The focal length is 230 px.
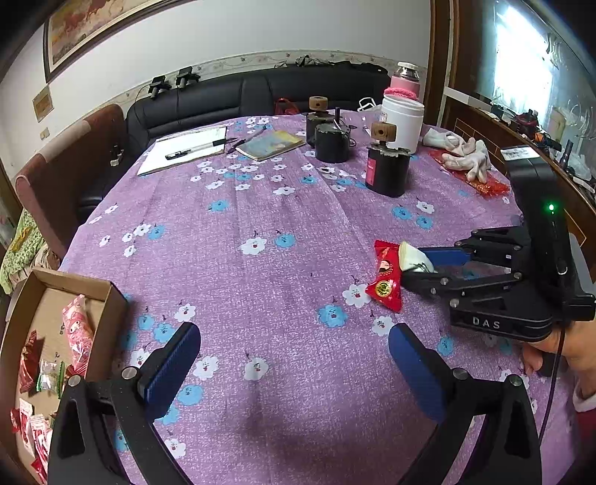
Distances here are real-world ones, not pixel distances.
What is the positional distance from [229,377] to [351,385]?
8.9cm

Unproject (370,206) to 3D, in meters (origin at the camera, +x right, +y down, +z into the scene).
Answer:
(0.092, -0.061, 0.263)

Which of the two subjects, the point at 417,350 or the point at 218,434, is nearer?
the point at 417,350

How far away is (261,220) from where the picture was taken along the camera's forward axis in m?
0.252

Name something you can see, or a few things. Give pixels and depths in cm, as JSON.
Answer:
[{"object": "cream snack packet", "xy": [412, 259], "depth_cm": 18.4}, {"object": "red snack packet", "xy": [386, 276], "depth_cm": 18.2}, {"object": "white jar", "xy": [402, 119], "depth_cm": 32.0}, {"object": "pen", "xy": [187, 151], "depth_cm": 39.8}, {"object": "purple floral tablecloth", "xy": [261, 209], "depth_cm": 26.4}, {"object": "cardboard box", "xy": [108, 295], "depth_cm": 14.9}]

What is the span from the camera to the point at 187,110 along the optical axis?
1.037 metres

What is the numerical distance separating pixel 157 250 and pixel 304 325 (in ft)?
0.602

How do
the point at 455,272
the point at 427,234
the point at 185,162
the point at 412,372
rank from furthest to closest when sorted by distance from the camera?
the point at 185,162 → the point at 427,234 → the point at 455,272 → the point at 412,372

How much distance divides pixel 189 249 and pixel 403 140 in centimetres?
39.7

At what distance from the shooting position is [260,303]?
0.188m

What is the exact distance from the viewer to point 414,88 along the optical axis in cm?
34.1

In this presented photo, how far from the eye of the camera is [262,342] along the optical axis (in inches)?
6.53

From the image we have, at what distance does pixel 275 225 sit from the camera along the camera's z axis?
0.806 feet

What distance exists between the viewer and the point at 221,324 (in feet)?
0.575

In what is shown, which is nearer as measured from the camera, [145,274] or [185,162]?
[145,274]

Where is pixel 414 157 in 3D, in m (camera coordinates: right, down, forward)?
(0.234, -0.194, 0.371)

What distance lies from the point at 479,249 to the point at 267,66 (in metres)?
1.596

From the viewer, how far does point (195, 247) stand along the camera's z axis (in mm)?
230
